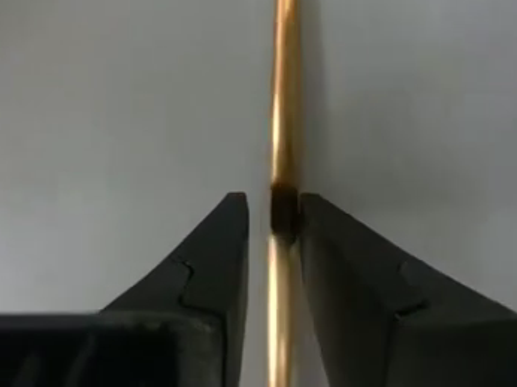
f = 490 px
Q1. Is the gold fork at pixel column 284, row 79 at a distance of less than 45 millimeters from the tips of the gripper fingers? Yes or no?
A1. Yes.

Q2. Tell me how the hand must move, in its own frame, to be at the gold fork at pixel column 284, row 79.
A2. Right by 2 millimeters, up by 29 millimeters, forward by 7 millimeters.

